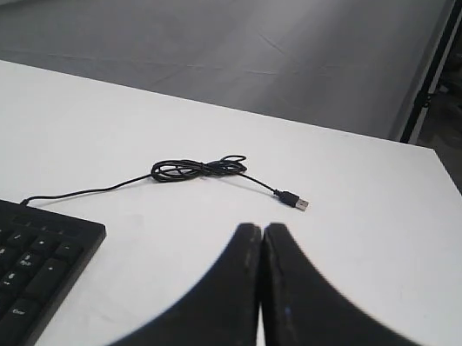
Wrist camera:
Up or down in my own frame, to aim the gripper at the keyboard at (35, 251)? Down
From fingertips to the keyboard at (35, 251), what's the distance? Around 27.6 centimeters
